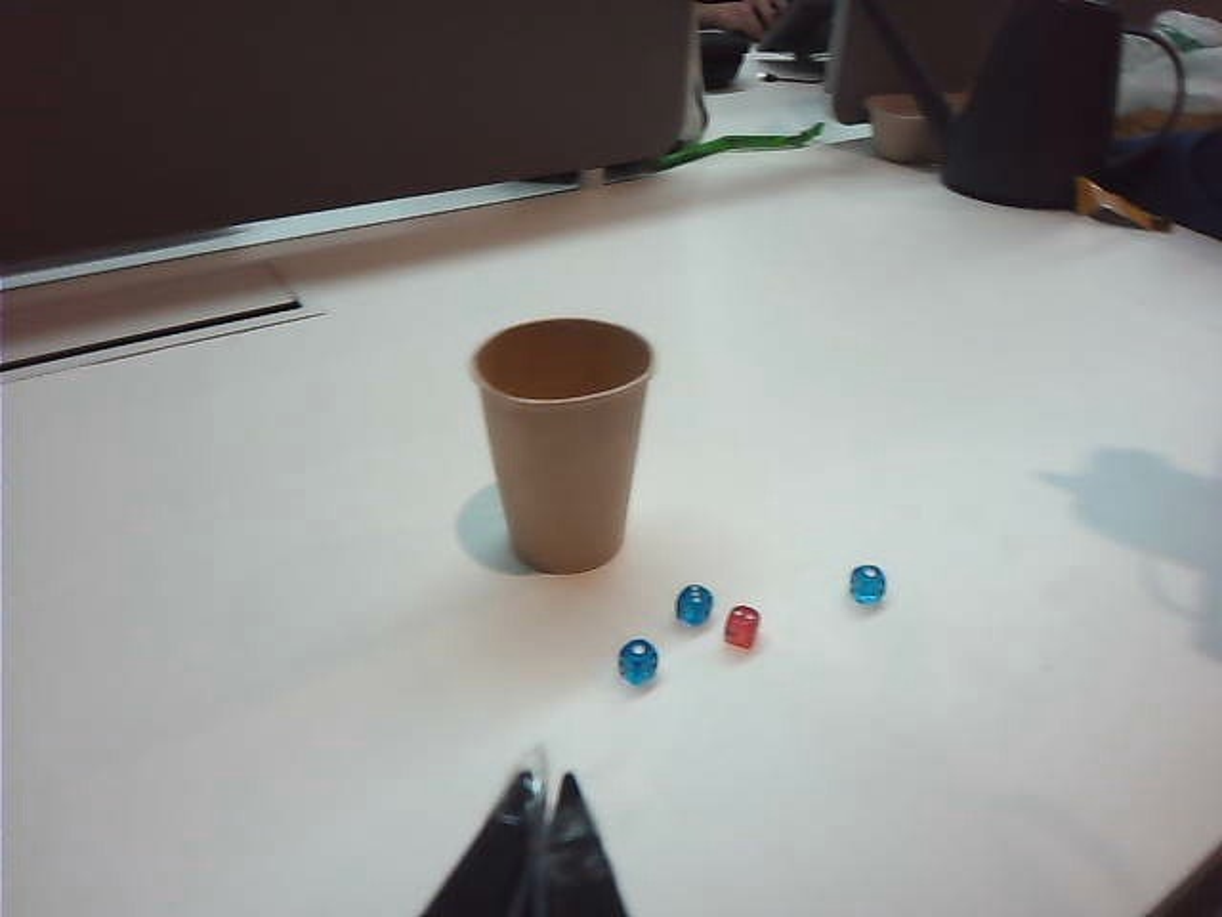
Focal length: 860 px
The tan paper cup at (562, 381) is approximately 5.8 cm in width.
The span of the tan paper cup at (562, 381) along its longest direction is 11.0 cm.
The depth of the tan paper cup at (562, 381) is 39.1 cm.
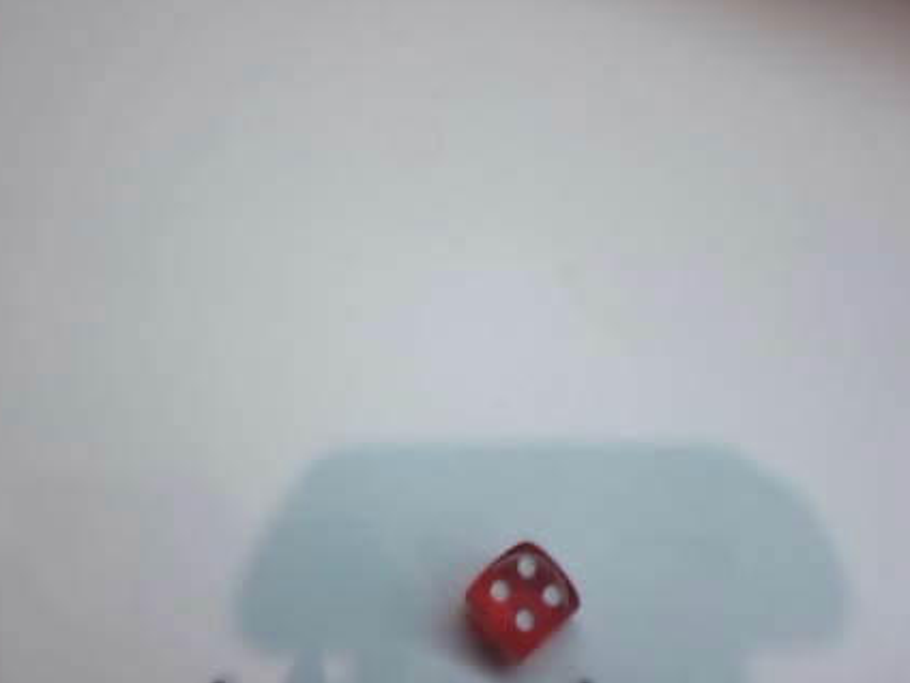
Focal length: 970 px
The red die is approximately 1.4 cm in width.
The depth of the red die is 13.2 cm.
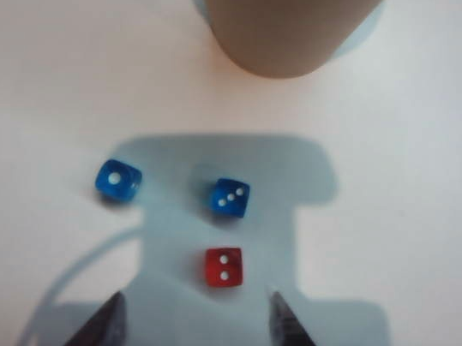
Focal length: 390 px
The small red die is approximately 1.2 cm in width.
The depth of the small red die is 12.6 cm.
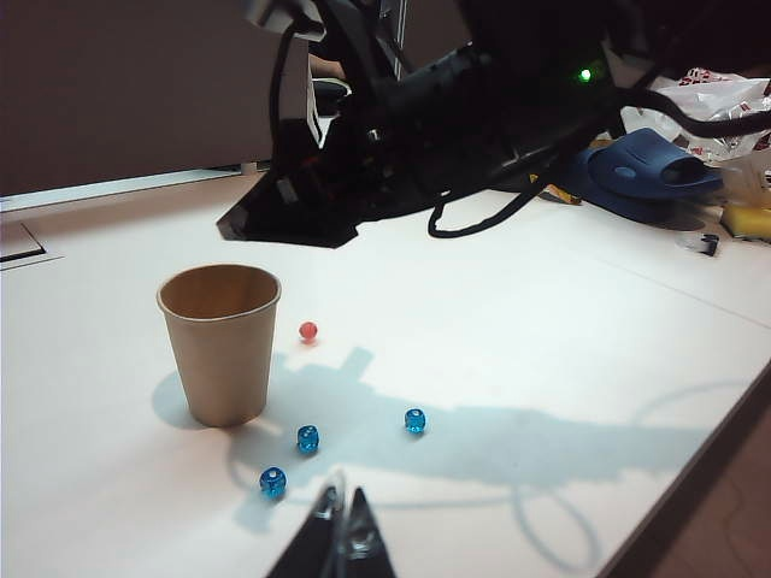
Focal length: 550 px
The depth of the tan paper cup is 39.0 cm.
